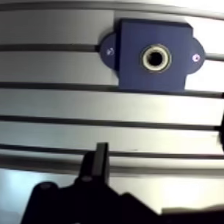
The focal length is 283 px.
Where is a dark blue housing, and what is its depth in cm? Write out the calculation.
Position in the image: (135, 72)
Edge pixels: (98, 52), (205, 59)
Size in the image = √((205 - 98)² + (59 - 52)²) = 107 px
Actual size ≈ 12.0 cm
Depth = focal length × actual size / size in the image = 283 × 12.0 / 107 = 31.7 cm
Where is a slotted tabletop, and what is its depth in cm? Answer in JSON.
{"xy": [19, 101], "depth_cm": 34.8}
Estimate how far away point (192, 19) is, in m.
0.29
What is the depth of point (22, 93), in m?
0.34
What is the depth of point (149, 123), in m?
0.37
